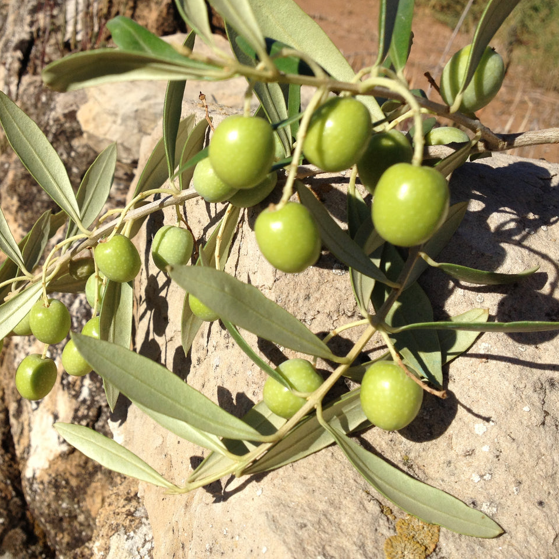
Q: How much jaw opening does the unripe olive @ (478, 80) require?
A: 0.6 inches
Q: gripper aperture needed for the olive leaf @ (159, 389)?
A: 0.4 inches
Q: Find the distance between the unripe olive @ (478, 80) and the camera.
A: 7.5 inches
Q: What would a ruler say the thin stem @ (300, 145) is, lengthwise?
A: 1.1 inches
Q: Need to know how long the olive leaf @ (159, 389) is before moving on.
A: 2.3 inches
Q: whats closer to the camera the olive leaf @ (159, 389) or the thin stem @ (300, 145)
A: The thin stem
